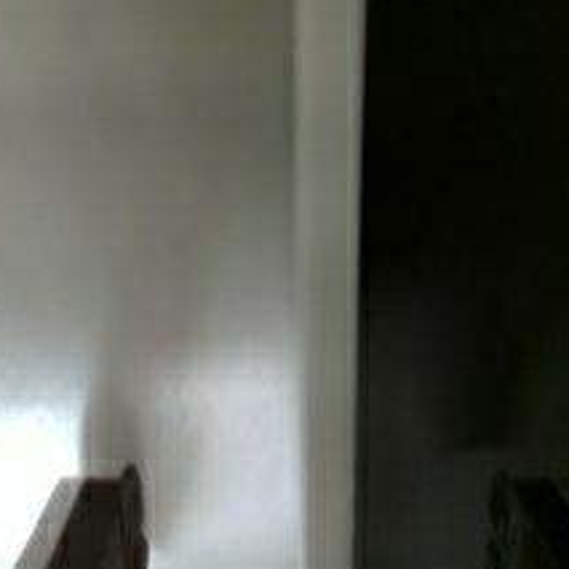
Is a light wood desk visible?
no
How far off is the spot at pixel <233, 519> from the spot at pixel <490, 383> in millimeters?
57 millimetres
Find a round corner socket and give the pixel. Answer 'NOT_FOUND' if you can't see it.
NOT_FOUND
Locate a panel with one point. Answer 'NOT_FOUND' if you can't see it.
<172, 257>
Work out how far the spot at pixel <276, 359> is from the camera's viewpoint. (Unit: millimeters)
82 millimetres
